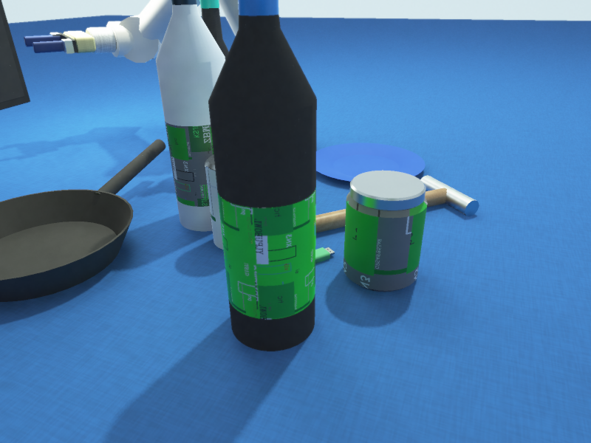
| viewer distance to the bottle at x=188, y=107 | 22.3 inches |
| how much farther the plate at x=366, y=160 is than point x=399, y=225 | 16.6 inches |
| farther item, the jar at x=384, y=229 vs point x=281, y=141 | The jar at x=384, y=229 |
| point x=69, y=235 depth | 25.1 inches |
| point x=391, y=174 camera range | 20.4 inches |
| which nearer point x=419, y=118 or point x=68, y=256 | Point x=68, y=256 |
